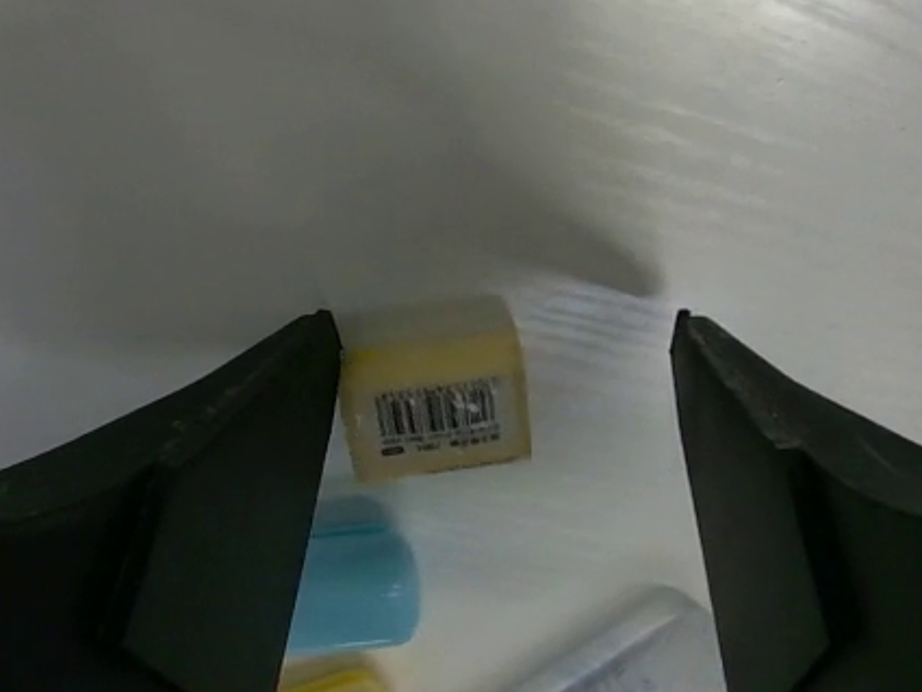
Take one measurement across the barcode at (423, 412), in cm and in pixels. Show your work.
Actual size ~ 2.1 cm
Edge pixels: (379, 418), (495, 403)
Apparent size = sqrt((495 - 379)**2 + (418 - 403)**2) = 117 px
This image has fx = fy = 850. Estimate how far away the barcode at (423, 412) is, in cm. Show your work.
Depth = focal length * actual size / apparent size = 850 * 2.1 / 117 = 15.3 cm
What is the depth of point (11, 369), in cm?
14.3
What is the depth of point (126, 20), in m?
0.124
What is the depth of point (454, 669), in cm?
19.1
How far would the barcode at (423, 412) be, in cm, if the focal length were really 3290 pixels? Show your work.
Depth = focal length * actual size / apparent size = 3290 * 2.1 / 117 = 59.1 cm
